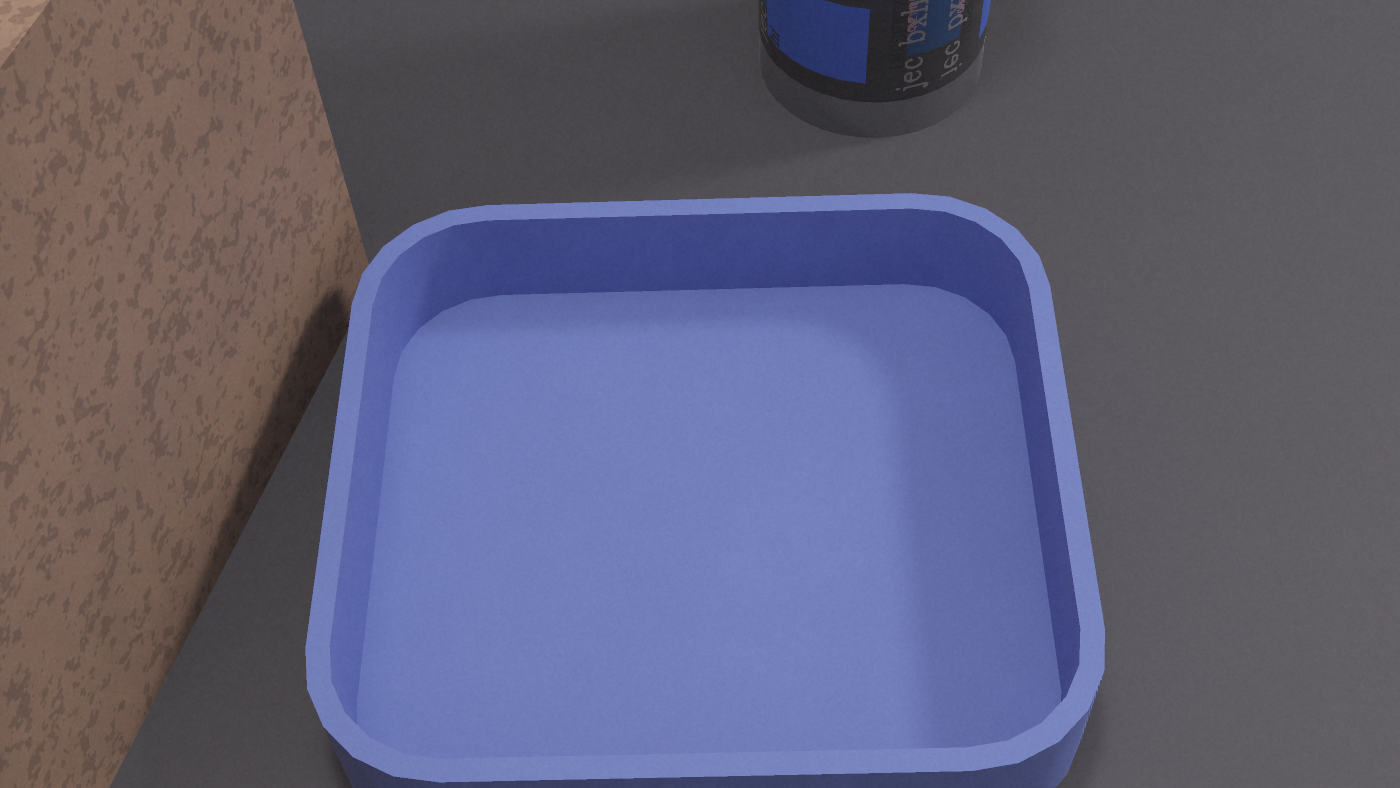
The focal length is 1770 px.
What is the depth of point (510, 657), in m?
0.43
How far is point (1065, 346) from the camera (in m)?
0.49
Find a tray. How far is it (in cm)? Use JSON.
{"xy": [705, 503], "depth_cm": 45.7}
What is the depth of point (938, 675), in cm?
42.6
